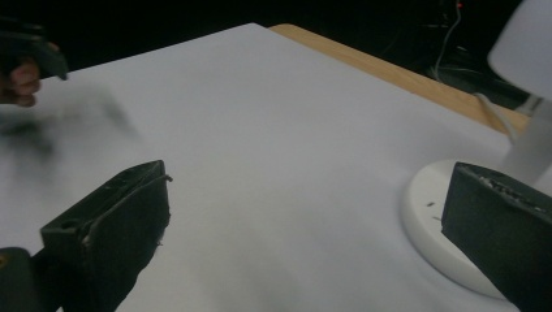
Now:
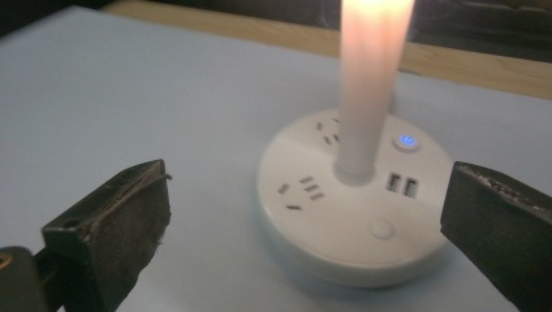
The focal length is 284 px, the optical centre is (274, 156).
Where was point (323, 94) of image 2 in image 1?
[456, 145]
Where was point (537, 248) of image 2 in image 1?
on the gripper
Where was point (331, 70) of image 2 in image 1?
[465, 128]
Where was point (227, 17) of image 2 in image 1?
[370, 58]
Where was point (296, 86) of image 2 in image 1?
[432, 132]
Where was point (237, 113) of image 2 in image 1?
[381, 140]
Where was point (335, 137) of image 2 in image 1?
hidden
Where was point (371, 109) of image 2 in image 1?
[533, 168]
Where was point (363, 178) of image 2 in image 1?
hidden
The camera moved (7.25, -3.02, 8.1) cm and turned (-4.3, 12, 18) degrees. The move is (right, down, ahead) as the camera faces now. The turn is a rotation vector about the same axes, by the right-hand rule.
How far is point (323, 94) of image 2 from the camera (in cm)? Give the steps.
Same point in image 1: (456, 145)
Lens distortion: small
With the camera's turn undone = (456, 145) rotated by (4.3, -12, -18) degrees = (370, 84)
Parallax in x = 370 - 323 = 47 px
Pixels from centre = 370 - 274 = 96 px
Depth = (focal length * move right - pixels from centre * move ahead) / parallax = (284 * 7.25 - 96 * 8.1) / 47 = (2059 - 777.6) / 47 = 1281.4 / 47 = 27.3 cm
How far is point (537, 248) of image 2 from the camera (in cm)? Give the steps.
Same point in image 1: it moves with the camera, so can't triangulate
Depth by eye ~ 6.2 cm
